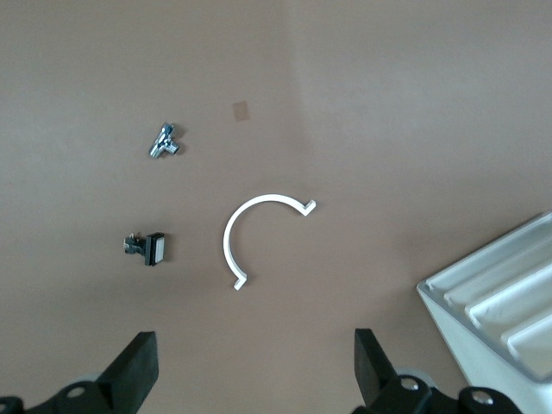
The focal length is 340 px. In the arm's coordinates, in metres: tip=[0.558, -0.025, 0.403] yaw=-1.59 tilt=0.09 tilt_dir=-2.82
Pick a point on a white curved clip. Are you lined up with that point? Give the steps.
White curved clip: at (305, 209)
Going straight down, the gripper lands at: (265, 207)
Gap right in the image ~ 0.066 m
Gap up in the image ~ -0.003 m
Image right, in the arm's axes = (cos(yaw), sin(yaw)) = (cos(-1.59), sin(-1.59)) = (-0.019, -1.000)
Image up, in the arm's axes = (-sin(yaw), cos(yaw)) = (1.000, -0.019)
Move = gap right * image right + gap up * image up = 0.066 * (-0.019, -1.000) + (-0.003) * (1.000, -0.019) = (-0.004, -0.066) m
Goal = tip + move = (0.558, -0.025) + (-0.004, -0.066) = (0.554, -0.091) m
Distance to move = sqrt((-0.004)**2 + (-0.066)**2) = 0.066 m
Lined up (within 0.02 m)? 0.066 >= 0.02, so no
